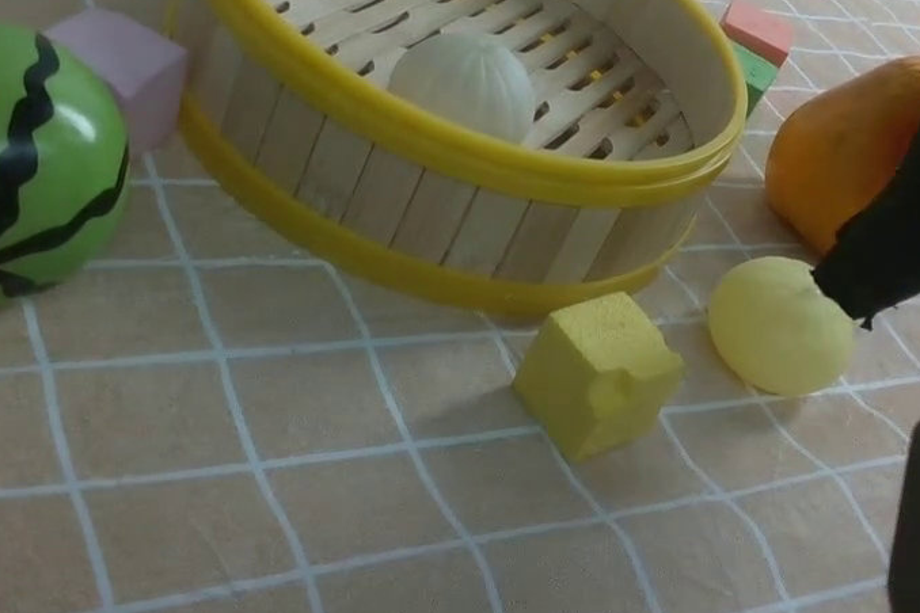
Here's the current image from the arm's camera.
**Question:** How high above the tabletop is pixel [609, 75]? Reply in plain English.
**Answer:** It's 1 inch up.

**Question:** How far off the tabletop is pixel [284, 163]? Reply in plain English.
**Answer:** Its height is 1 inch.

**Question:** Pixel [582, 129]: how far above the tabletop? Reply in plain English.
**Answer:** Its height is 1 inch.

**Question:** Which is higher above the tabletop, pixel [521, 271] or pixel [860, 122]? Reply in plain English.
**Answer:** It's pixel [860, 122].

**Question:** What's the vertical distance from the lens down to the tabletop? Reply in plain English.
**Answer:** The camera is at 10 inches.

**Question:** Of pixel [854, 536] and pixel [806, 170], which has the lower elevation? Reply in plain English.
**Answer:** It's pixel [854, 536].

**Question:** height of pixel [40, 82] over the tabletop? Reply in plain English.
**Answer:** It's 3 inches up.

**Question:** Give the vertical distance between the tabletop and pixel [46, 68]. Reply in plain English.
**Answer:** Its height is 3 inches.

